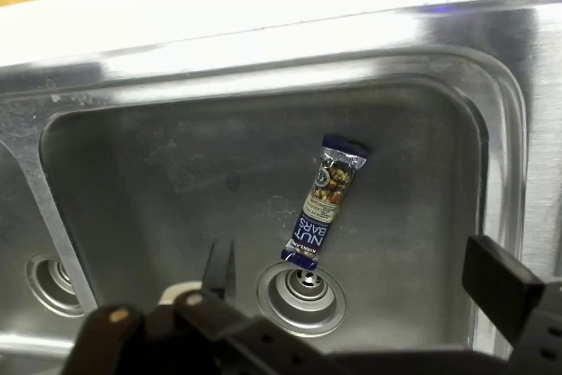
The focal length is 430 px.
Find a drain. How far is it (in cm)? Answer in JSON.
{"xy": [300, 294], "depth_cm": 54.5}
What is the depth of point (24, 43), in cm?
32.2
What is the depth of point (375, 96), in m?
0.39
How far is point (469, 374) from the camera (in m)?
0.09
